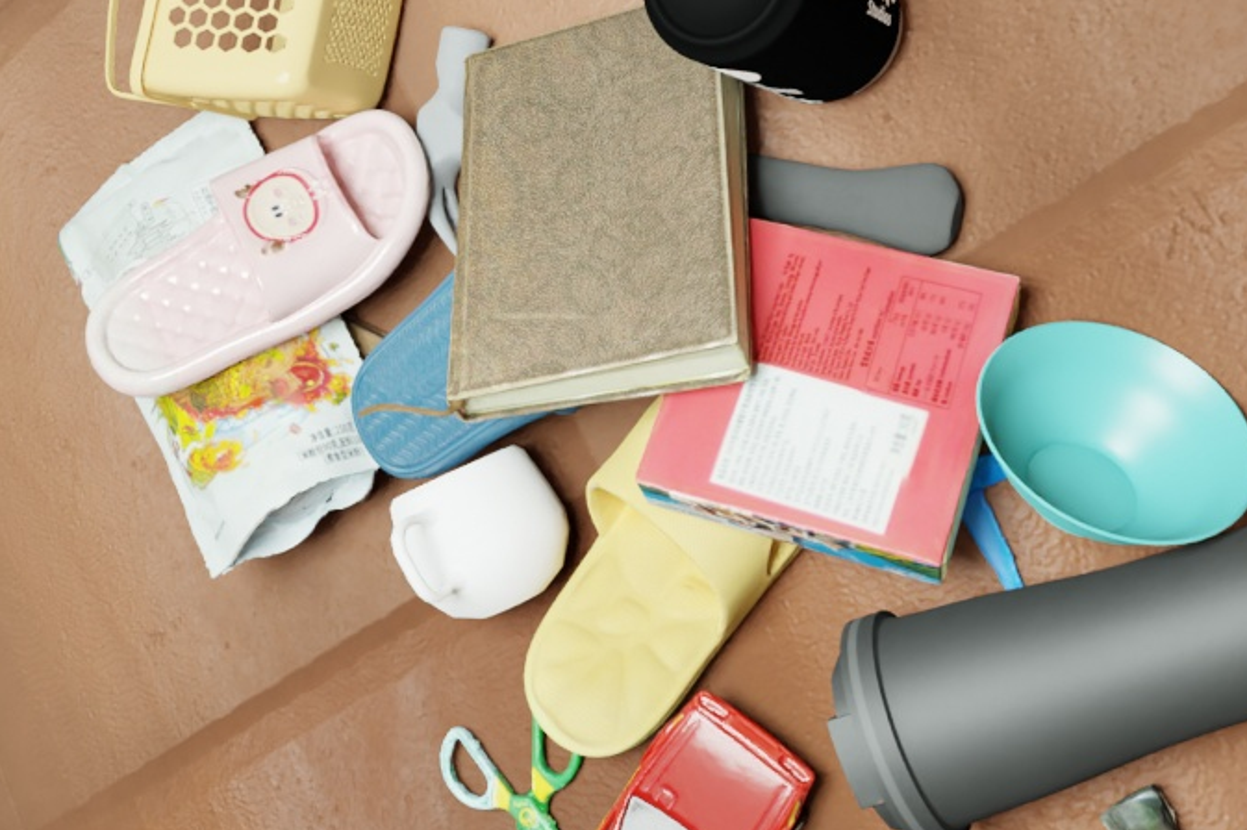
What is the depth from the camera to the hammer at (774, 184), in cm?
88.5
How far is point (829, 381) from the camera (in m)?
0.77
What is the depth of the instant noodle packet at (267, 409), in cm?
99.0
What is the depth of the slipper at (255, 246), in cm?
94.2
